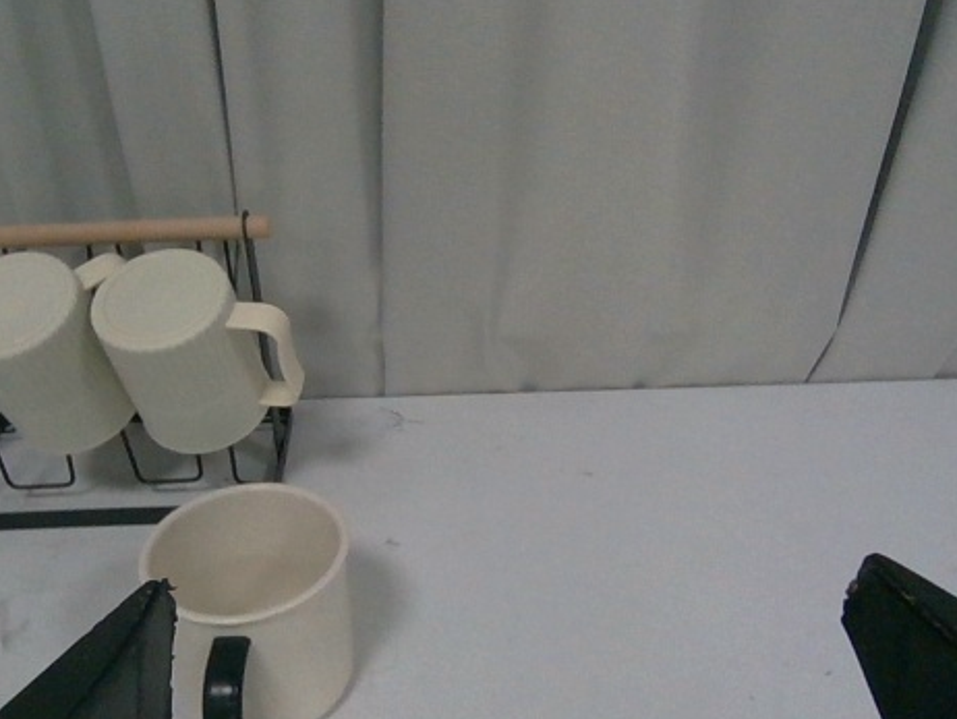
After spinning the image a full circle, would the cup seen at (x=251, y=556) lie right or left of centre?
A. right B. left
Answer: B
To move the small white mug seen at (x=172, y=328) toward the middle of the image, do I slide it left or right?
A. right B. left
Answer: A
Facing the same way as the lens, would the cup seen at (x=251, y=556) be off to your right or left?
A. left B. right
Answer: A
